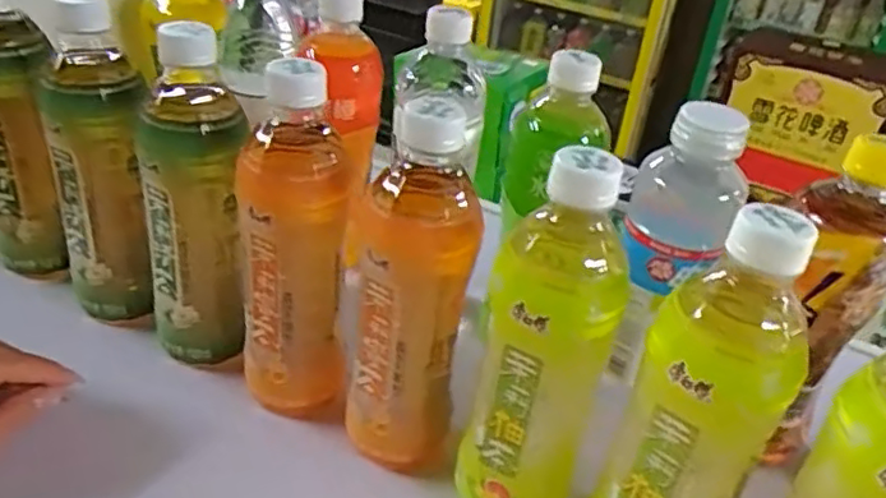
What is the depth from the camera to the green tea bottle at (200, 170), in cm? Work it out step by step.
Edge pixels: (195, 21), (187, 363)
Real size across the view ≈ 21.2 cm
Apparent size = sqrt((195 - 187)^2 + (363 - 21)^2) = 342 px
Focal length ≈ 720 px
Distance = focal length * real size / apparent size = 720 * 21.2 / 342 = 44.6 cm
